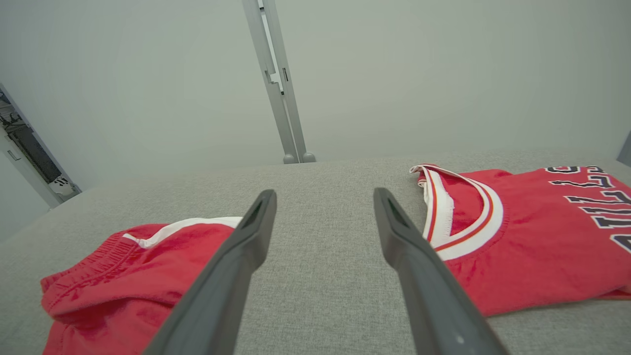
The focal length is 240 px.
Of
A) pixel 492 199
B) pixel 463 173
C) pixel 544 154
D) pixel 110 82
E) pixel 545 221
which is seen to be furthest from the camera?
pixel 110 82

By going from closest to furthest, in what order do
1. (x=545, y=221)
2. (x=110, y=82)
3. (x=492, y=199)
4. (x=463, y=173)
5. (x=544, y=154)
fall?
(x=545, y=221) → (x=492, y=199) → (x=463, y=173) → (x=544, y=154) → (x=110, y=82)

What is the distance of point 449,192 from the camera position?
10.30 inches

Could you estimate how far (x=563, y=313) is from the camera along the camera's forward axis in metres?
0.169

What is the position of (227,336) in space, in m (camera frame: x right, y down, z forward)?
(-0.022, 0.041, 0.061)

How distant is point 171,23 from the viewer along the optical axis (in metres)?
0.655

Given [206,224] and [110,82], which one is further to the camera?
[110,82]

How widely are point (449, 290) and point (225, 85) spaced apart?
0.795m

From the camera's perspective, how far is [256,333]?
0.198 m

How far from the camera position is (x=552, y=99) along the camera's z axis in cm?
61.4

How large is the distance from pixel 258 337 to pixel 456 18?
73.1 centimetres

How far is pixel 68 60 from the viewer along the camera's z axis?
2.458 feet

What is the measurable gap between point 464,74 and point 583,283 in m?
0.598

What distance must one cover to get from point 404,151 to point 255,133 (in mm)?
478

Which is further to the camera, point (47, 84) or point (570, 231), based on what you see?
point (47, 84)

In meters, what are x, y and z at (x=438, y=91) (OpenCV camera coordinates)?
(0.330, -0.230, 0.649)

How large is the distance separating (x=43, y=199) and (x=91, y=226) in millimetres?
705

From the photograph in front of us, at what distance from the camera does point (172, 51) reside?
69.4 centimetres

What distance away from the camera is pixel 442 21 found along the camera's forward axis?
0.569 m

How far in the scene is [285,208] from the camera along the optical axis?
1.080 feet

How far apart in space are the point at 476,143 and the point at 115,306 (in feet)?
2.759

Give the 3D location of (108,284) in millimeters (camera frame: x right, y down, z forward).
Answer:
(-172, 90, 196)

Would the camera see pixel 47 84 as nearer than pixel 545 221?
No
